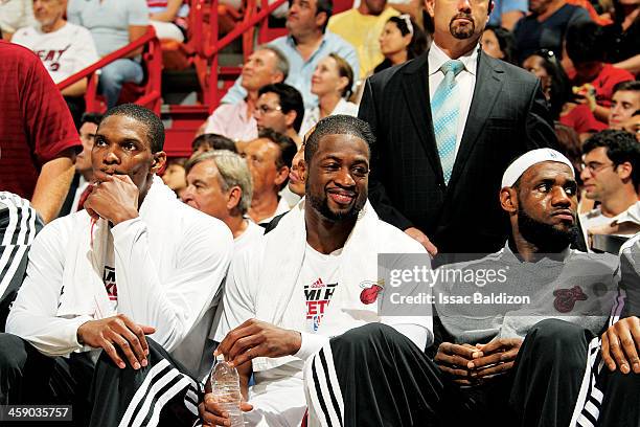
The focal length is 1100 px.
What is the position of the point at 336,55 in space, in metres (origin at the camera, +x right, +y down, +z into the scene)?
(0.11, -1.10, 7.70)

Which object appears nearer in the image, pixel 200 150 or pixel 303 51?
pixel 200 150

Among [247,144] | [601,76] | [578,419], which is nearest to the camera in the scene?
[578,419]

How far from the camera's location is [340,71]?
24.6ft

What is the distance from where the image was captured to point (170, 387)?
12.6 ft

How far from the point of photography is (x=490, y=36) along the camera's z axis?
7.76m

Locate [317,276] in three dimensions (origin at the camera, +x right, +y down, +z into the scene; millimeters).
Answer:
(-10, 245, 4266)

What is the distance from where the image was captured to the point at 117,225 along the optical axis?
4133 mm

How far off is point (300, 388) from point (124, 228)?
89 centimetres

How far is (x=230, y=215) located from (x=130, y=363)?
2.07m

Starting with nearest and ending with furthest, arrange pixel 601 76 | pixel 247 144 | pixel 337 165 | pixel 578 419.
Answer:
pixel 578 419 < pixel 337 165 < pixel 247 144 < pixel 601 76

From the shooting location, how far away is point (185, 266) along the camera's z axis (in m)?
4.28

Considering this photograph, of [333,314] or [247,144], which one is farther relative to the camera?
[247,144]

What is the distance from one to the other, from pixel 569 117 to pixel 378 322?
4.46 metres

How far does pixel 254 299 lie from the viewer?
4258 mm

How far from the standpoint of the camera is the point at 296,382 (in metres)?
4.10

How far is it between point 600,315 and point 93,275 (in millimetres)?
1919

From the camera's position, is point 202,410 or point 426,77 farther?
point 426,77

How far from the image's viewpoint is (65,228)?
4.41m

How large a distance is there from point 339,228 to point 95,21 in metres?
4.99

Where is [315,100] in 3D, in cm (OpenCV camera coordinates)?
(-3, -82, 806)

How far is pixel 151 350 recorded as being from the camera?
3.84 metres

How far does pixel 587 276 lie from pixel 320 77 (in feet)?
12.2
